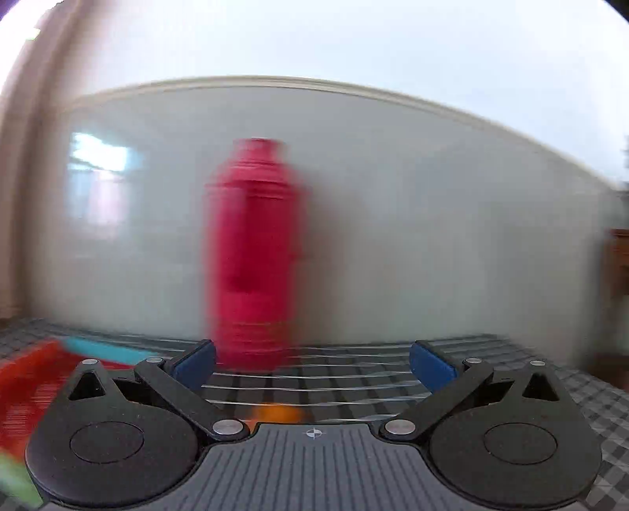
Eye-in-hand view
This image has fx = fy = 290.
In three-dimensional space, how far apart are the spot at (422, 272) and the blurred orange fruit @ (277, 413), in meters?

0.449 m.

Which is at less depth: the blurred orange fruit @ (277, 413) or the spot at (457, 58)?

The blurred orange fruit @ (277, 413).

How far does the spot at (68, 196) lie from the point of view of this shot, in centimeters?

47.5 cm.

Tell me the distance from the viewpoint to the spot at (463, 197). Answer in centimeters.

59.9 cm.

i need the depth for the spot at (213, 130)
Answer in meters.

0.516 m.

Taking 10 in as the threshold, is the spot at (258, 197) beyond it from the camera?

Yes.

